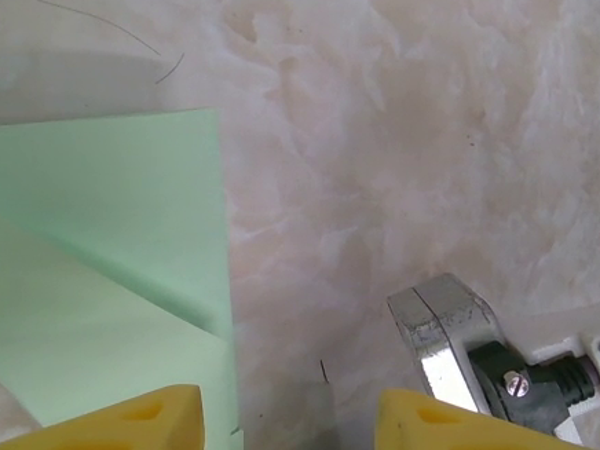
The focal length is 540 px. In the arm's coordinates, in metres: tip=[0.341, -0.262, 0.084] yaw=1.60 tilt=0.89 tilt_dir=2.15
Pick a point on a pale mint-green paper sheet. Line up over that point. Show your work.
Pale mint-green paper sheet: pixel (65, 244)
Going straight down, the gripper lands at: (103, 339)
Gap right in the image ~ -0.010 m
Gap up in the image ~ 0.026 m
Image right, in the arm's axes = (cos(yaw), sin(yaw)) = (cos(1.60), sin(1.60)) = (-0.029, 1.000)
Image up, in the arm's axes = (-sin(yaw), cos(yaw)) = (-1.000, -0.029)
Move = gap right * image right + gap up * image up = -0.010 * (-0.029, 1.000) + 0.026 * (-1.000, -0.029) = (-0.026, -0.011) m
Target = tip + move = (0.341, -0.262) + (-0.026, -0.011) = (0.315, -0.273) m
Length of the move = sqrt((-0.026)**2 + (-0.011)**2) = 0.028 m
Already lined up (within 0.02 m)? 0.028 >= 0.02, so no
